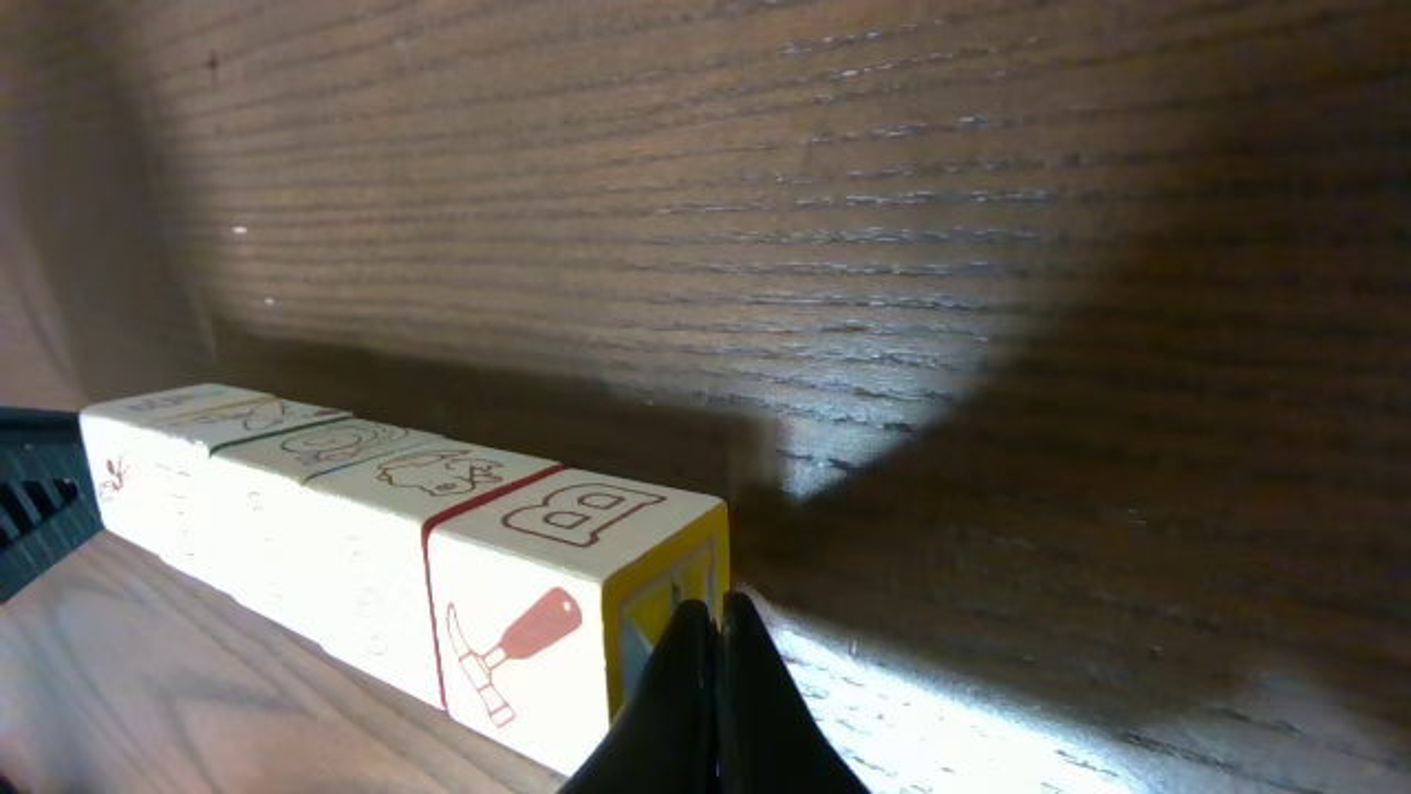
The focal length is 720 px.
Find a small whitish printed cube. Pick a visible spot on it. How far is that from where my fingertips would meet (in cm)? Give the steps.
Where the fingertips would meet: at (697, 657), depth ≈ 9.5 cm
Small whitish printed cube: at (408, 488), depth ≈ 10.6 cm
Ahead = object depth − fingertip depth = 10.6 − 9.5 = 1.1 cm
Right of the fingertips ≈ -4.3 cm
Down from the fingertips ≈ -2.1 cm
Distance = √(ahead² + right² + down²) = √(1.1² + (-4.3)² + (-2.1)²) = 4.9 cm
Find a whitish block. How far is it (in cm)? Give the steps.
Position in the image: (272, 526)
Opposite edges: (238, 599), (341, 419)
Size in the image = √((341 − 238)² + (599 − 419)²) = 207 px
Physical size ≈ 3.5 cm
Distance from the camera = focal length × physical size / size in the image = 720 × 3.5 / 207 = 12.2 cm
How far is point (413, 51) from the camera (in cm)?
11.9
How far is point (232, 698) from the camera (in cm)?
21.8
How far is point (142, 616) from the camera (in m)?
0.246
